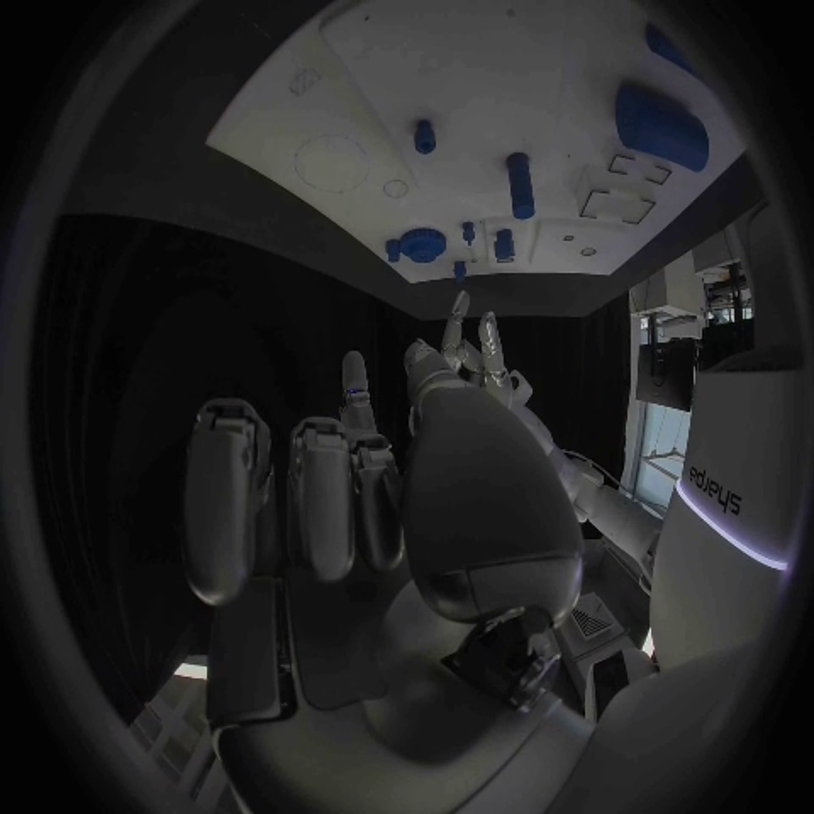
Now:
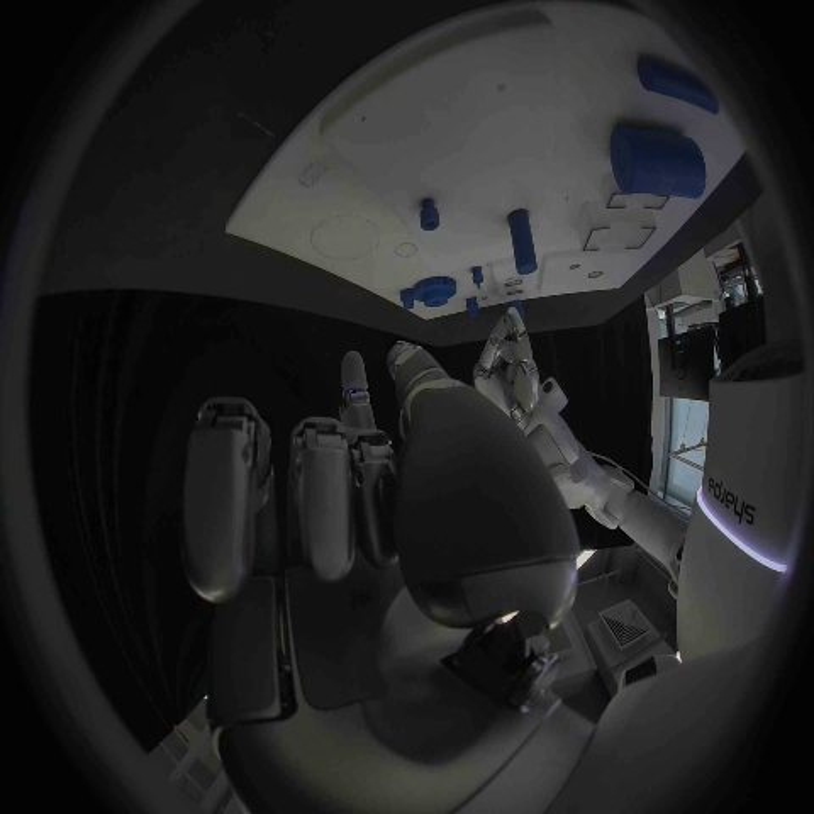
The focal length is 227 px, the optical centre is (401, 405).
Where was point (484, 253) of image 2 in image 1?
[478, 205]
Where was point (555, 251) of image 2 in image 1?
[550, 218]
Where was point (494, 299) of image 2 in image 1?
[483, 266]
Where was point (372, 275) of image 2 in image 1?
[357, 216]
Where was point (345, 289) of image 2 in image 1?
[327, 231]
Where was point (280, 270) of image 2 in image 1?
[260, 200]
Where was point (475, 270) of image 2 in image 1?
[467, 226]
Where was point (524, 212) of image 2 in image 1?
[525, 158]
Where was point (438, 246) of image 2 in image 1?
[431, 189]
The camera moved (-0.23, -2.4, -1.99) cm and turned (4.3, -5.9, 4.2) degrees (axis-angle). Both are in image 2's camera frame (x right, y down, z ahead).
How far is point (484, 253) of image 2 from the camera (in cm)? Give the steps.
In image 1: (478, 205)
Lens distortion: too large to triangulate
Depth by eye ≈ 21.9 cm
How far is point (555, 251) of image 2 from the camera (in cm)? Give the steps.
In image 1: (550, 218)
Lens distortion: too large to triangulate
Depth by eye ≈ 20.4 cm
